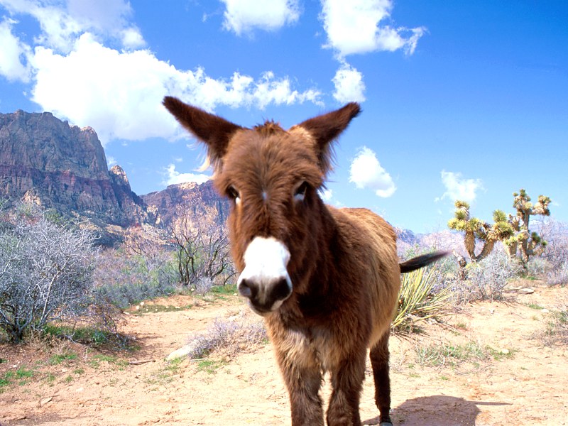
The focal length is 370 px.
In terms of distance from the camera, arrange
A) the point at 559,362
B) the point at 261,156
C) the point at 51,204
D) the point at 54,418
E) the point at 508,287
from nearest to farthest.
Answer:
the point at 261,156, the point at 54,418, the point at 559,362, the point at 508,287, the point at 51,204

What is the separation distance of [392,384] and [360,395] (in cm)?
398

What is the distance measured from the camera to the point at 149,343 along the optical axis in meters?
9.14

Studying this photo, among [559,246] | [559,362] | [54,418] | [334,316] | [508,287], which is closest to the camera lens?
[334,316]

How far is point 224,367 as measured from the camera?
7.18 metres

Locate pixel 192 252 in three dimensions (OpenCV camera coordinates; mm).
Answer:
(-5213, 2252, 21047)

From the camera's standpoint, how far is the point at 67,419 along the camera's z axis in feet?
17.0

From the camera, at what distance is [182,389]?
20.7 ft

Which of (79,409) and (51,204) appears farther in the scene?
(51,204)

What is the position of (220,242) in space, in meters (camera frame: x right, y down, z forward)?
(-3.73, 1.73, 21.61)

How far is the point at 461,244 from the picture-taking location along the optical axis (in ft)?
61.1

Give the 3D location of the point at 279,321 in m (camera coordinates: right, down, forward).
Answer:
(-0.03, 0.82, 2.78)

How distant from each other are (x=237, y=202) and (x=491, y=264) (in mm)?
12660

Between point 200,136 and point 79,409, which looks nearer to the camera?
point 200,136

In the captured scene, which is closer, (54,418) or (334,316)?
(334,316)

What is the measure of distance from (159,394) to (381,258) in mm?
4614

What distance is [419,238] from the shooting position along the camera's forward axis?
15.4 metres

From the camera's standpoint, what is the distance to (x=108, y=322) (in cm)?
886

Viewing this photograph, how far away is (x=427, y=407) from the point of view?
208 inches

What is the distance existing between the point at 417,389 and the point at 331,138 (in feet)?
16.9

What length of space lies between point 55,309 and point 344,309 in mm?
8044

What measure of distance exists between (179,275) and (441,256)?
16.4 metres

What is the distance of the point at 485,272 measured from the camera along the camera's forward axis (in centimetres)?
1185
